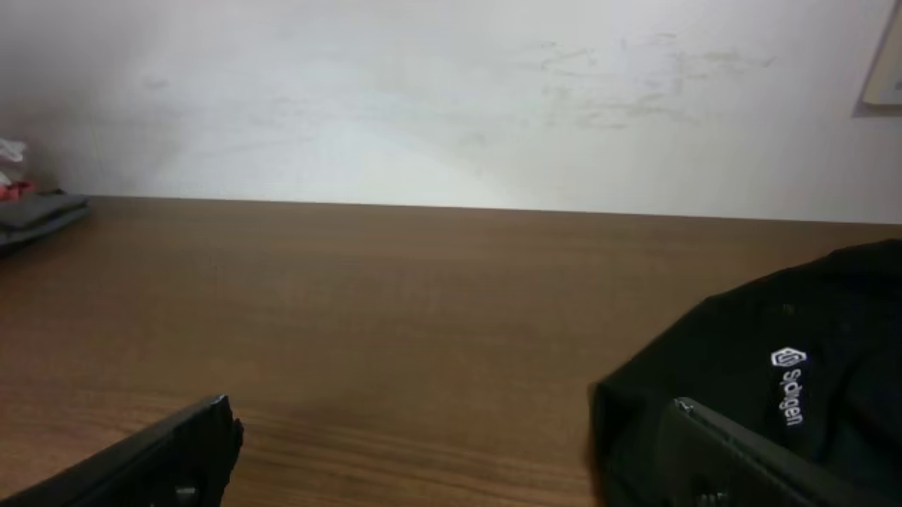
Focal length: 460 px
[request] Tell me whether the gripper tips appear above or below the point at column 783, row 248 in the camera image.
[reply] The gripper tips appear below the point at column 783, row 248 in the camera image.
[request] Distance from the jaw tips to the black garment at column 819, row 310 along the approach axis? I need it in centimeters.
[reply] That'd be 24.8 cm.
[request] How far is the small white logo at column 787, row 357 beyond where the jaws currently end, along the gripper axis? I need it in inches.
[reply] 8.1 in from the fingertips.
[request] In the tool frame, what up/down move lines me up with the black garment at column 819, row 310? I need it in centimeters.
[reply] The TCP, moving up or down in the end effector's frame to center on the black garment at column 819, row 310, needs to go 12.6 cm down.
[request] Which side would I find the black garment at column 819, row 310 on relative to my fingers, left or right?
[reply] Pretty sure it's right.
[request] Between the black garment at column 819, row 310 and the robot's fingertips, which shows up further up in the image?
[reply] The black garment at column 819, row 310 is further up in the image.
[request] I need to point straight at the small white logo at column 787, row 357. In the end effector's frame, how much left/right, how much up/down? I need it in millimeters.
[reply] Move the gripper 252 mm to the right and 140 mm down.
